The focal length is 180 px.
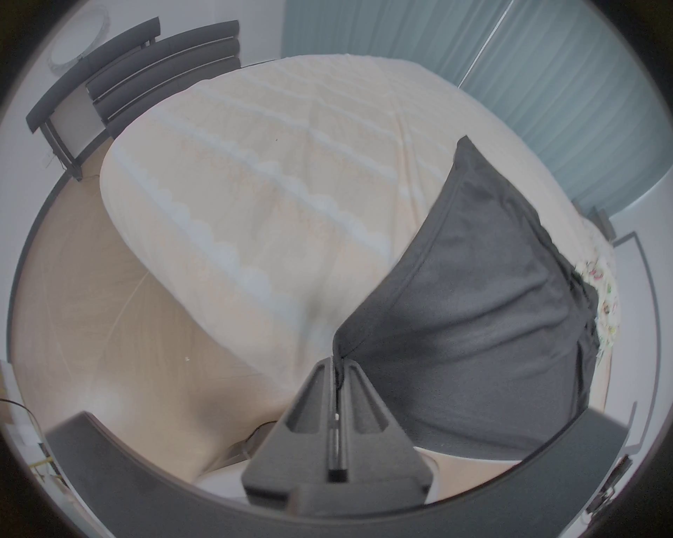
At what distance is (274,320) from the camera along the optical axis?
4.14 inches

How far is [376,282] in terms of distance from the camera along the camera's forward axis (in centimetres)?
12.1

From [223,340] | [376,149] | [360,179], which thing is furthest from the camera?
[376,149]

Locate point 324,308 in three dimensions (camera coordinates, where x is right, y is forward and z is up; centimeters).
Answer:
(-0.7, 11.1, -2.5)

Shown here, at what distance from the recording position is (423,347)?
0.376 feet

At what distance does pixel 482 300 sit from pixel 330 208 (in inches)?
5.90

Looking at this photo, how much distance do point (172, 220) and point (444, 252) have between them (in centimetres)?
21.9

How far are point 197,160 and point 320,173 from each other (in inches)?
4.63

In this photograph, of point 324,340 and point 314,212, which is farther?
point 314,212

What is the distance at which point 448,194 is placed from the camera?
0.521 ft

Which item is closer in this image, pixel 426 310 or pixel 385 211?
pixel 426 310

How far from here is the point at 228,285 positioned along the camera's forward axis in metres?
0.11

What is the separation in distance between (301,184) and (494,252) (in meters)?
0.20

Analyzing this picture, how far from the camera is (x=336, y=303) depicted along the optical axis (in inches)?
4.46

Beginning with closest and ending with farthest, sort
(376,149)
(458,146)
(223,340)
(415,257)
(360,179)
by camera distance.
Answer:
(223,340) < (415,257) < (360,179) < (376,149) < (458,146)

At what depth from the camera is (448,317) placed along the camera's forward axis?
12.0cm

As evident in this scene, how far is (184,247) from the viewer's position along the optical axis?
0.11 meters

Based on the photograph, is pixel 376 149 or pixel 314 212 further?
pixel 376 149

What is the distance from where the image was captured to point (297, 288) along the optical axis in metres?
0.11

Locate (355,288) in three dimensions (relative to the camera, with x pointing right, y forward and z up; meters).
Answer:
(0.013, 0.118, -0.013)

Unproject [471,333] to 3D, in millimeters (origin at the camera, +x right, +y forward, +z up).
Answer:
(110, 121, -53)

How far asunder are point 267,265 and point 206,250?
4.6cm

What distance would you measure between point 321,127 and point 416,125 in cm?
16.1
